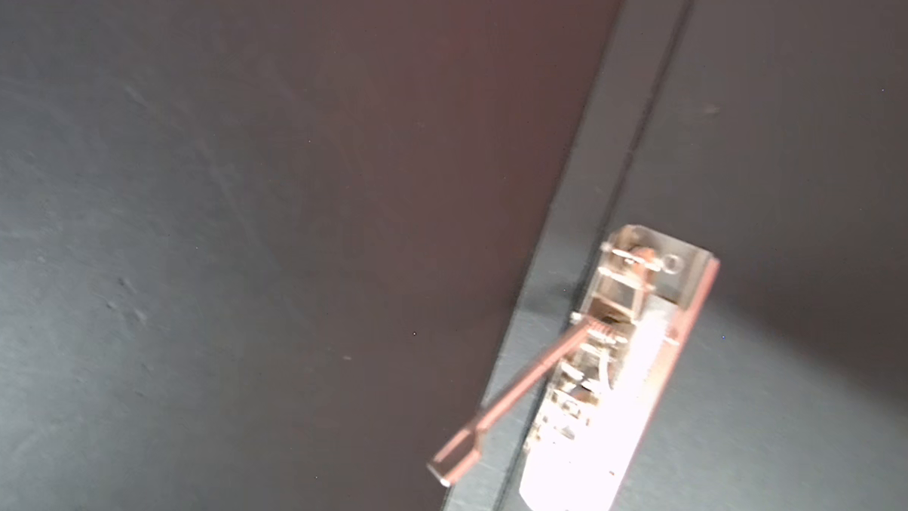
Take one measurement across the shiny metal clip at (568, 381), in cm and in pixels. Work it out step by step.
Actual span: about 9.7 cm
Opposite edges: (519, 489), (640, 225)
Span in the image = sqrt((640 - 519)^2 + (489 - 225)^2) = 290 px
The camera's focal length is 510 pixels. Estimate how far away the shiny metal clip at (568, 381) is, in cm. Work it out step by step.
Depth = focal length * actual span / span in the image = 510 * 9.7 / 290 = 17.1 cm
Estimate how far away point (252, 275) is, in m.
0.14
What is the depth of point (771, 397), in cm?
13.9
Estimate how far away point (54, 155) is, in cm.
10.6
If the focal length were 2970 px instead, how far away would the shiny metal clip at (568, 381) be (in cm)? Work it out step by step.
Depth = focal length * actual span / span in the image = 2970 * 9.7 / 290 = 99.3 cm
